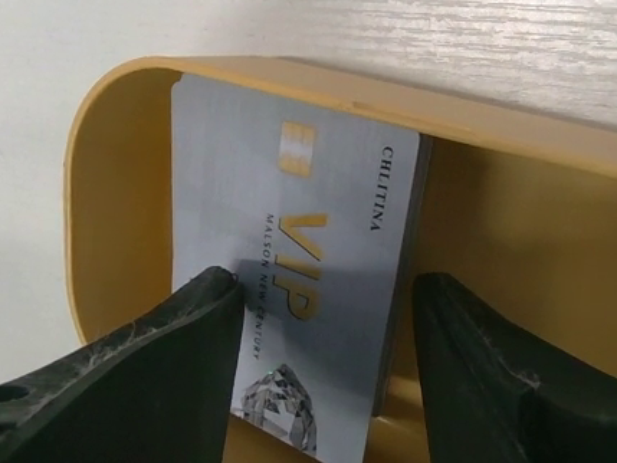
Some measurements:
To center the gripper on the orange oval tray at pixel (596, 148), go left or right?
Right, no doubt.
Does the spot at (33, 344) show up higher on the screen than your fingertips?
No.
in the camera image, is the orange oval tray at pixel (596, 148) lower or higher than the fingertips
In the camera image, the orange oval tray at pixel (596, 148) appears higher than the fingertips.
